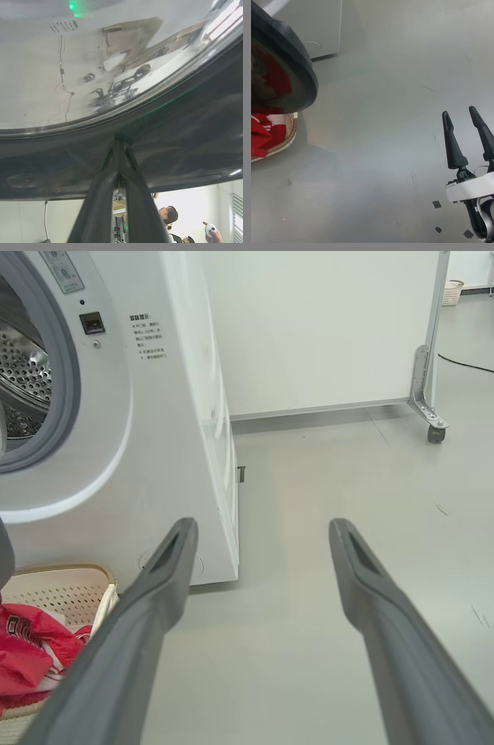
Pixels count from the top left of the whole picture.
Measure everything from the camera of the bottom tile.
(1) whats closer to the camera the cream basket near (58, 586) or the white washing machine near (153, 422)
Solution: Out of the cream basket near (58, 586) and the white washing machine near (153, 422), closest to the camera is the white washing machine.
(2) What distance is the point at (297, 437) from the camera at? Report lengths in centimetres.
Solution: The camera sees the point at (297, 437) at a depth of 104.2 cm.
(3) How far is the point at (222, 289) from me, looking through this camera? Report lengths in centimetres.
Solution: The point at (222, 289) sits 82.2 cm from the camera.
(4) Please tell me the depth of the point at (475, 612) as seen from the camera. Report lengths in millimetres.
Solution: The distance from the camera to the point at (475, 612) is 517 mm.
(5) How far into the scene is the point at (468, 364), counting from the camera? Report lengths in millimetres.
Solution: The distance from the camera to the point at (468, 364) is 1369 mm.
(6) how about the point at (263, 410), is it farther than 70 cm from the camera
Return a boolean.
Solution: True
